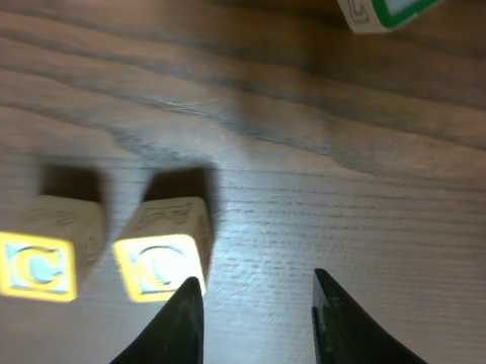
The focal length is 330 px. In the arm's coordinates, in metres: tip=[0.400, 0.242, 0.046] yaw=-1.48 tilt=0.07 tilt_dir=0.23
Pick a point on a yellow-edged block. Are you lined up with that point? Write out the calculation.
Yellow-edged block: pixel (47, 247)
Where the gripper would land: (249, 214)
Error right in the image ≈ -0.074 m
Error up in the image ≈ 0.000 m
Image right, in the arm's axes = (cos(yaw), sin(yaw)) = (cos(-1.48), sin(-1.48)) = (0.091, -0.996)
Image up, in the arm's axes = (-sin(yaw), cos(yaw)) = (0.996, 0.091)
Move = error right * image right + error up * image up = -0.074 * (0.091, -0.996) + 0.000 * (0.996, 0.091) = (-0.007, 0.074) m
Target = tip + move = (0.400, 0.242) + (-0.007, 0.074) = (0.393, 0.316) m
Distance to move = sqrt((-0.007)^2 + 0.074^2) = 0.074 m
Lined up (within 0.02 m)? 0.074 >= 0.02, so no
